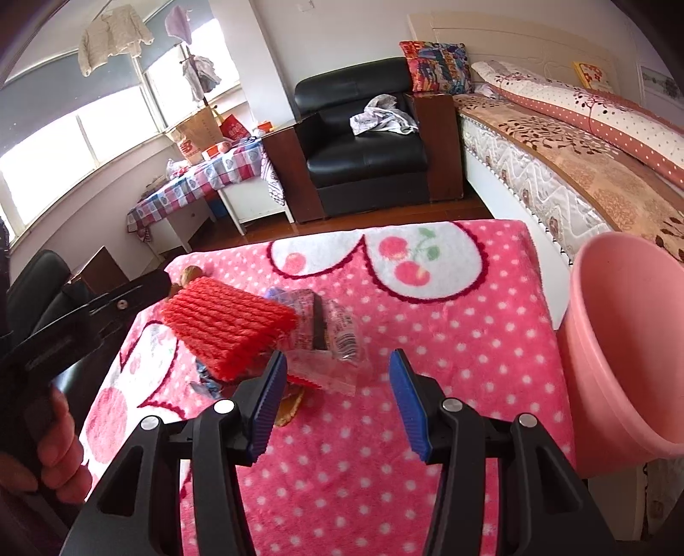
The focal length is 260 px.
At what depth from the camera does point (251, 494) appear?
0.436ft

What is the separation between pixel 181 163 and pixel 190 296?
6.492 feet

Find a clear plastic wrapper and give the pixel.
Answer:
[329,337]

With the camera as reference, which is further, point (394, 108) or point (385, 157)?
point (394, 108)

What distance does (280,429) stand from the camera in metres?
0.168

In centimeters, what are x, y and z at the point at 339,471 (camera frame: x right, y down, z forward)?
(-0.1, 11.3, 13.7)

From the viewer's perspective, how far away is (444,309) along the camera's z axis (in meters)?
0.199

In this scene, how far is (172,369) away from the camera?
0.236 m

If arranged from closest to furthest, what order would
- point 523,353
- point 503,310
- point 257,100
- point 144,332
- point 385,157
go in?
point 523,353 → point 503,310 → point 144,332 → point 385,157 → point 257,100

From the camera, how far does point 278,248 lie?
0.312 m

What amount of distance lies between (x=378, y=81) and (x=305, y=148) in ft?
2.178

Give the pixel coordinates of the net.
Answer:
(226, 324)

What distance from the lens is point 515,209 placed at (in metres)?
0.642

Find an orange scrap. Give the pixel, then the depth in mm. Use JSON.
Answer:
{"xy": [289, 406], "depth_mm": 170}

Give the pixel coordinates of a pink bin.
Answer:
(620,342)

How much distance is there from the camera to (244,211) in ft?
4.756

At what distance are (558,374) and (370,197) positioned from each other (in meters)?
1.195

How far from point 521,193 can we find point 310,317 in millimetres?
713

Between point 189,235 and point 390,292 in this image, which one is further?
point 189,235

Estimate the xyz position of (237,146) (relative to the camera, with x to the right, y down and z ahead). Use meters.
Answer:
(-0.587, -0.827, 1.262)

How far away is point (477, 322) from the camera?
0.180 m
